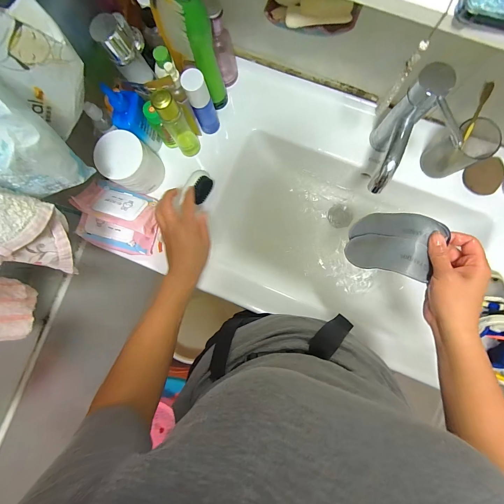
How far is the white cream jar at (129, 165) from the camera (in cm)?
52.3
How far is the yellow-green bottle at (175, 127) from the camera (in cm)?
49.4
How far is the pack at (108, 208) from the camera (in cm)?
54.5
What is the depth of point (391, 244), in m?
0.415
